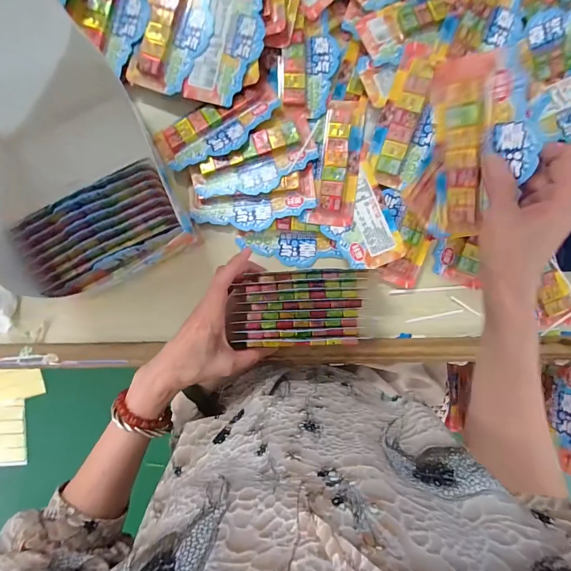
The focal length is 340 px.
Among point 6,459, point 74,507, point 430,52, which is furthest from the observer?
point 6,459

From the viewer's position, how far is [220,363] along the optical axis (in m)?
0.34

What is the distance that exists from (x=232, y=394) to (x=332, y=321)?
0.468 ft

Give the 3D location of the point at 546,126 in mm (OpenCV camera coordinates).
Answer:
(295, -180, 387)

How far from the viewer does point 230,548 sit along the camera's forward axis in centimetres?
17.7

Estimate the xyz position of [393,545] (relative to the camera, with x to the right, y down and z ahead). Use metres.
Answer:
(0.055, 0.132, 0.173)

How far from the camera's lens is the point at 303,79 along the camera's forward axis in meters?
0.39

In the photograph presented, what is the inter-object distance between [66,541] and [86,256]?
9.62 inches

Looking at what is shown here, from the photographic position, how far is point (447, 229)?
13.22 inches

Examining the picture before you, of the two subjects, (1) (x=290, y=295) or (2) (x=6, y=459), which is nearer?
(1) (x=290, y=295)

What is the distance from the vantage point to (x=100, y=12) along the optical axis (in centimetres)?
36.9

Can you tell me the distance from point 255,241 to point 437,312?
23.4cm

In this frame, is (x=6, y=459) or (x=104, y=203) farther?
(x=6, y=459)

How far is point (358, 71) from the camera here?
38.8 cm

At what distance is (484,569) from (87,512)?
0.31 meters

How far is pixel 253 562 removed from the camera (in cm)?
16.6

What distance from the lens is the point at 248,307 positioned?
364 mm

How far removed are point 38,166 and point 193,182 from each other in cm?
17.5

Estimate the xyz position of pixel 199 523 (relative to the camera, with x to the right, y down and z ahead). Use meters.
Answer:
(-0.049, 0.136, 0.195)

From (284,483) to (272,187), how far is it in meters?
0.29

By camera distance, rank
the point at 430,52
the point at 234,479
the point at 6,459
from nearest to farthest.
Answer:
the point at 234,479, the point at 430,52, the point at 6,459

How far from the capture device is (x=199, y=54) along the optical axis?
0.38 meters
